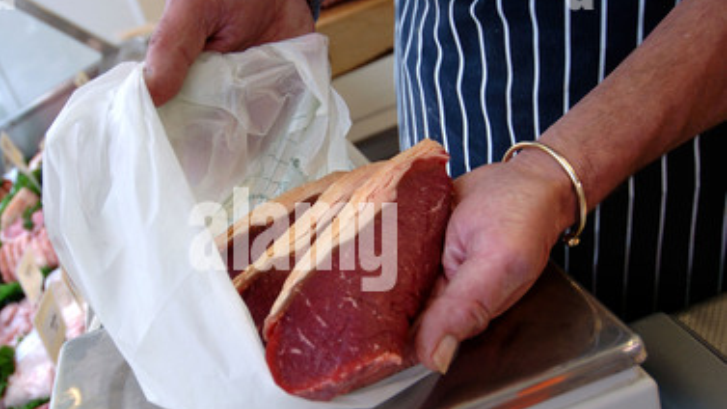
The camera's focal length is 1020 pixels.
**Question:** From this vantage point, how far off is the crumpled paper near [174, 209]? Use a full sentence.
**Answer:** The crumpled paper near [174, 209] is at a depth of 616mm.

